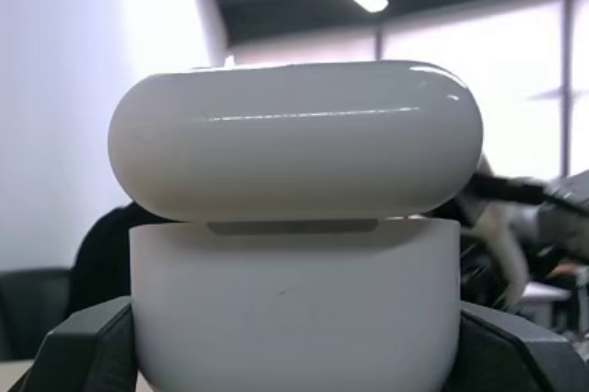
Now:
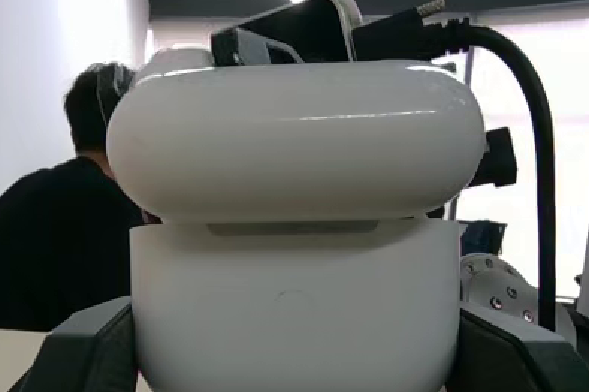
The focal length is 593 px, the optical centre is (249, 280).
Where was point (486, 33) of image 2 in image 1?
moved
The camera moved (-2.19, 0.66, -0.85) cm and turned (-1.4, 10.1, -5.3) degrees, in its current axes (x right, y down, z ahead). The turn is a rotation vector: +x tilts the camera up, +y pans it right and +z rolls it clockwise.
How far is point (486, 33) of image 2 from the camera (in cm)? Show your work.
Match in image 1: it moved, so can't triangulate
Depth ≈ 17.3 cm
